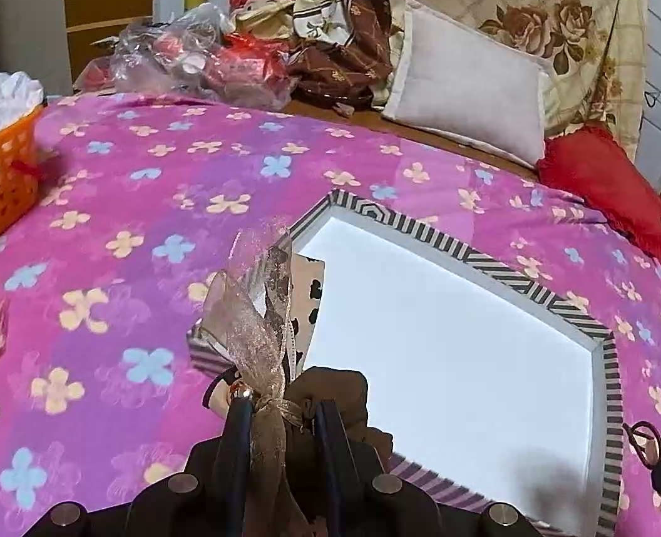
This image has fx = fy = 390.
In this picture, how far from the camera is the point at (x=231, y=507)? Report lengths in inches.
Estimated at 2.6 in.
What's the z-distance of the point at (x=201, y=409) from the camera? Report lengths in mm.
Around 230 mm.
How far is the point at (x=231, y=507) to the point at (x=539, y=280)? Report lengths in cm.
My estimate is 44.6 cm.
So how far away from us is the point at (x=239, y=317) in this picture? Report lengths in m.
Roughly 0.127 m from the viewpoint.
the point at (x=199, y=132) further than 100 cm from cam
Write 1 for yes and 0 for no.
0
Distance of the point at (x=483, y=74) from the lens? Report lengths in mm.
Its depth is about 801 mm.
